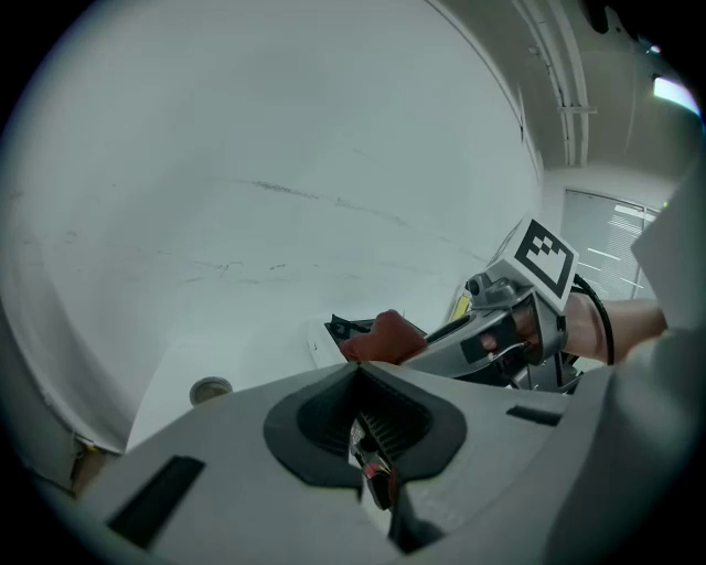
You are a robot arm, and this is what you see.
(1) Which is more close to camera, the point at [435, 277] or the point at [249, 329]?
Solution: point at [249, 329]
(2) Please estimate how far the point at [281, 306] lies from the point at [271, 369]. (in meters) Just the number.
Solution: 0.128
(3) Estimate how far from the lens the point at [271, 369] is. (in meters) Just the number.
Solution: 0.287
(4) Tell me the depth offset from the point at [223, 226] to the point at [281, 306]. (in meters) Just the number.
Solution: 0.087
(5) Between the point at [435, 277] and the point at [255, 167], what's the distance? (in meters) Just the number.
Solution: 0.535
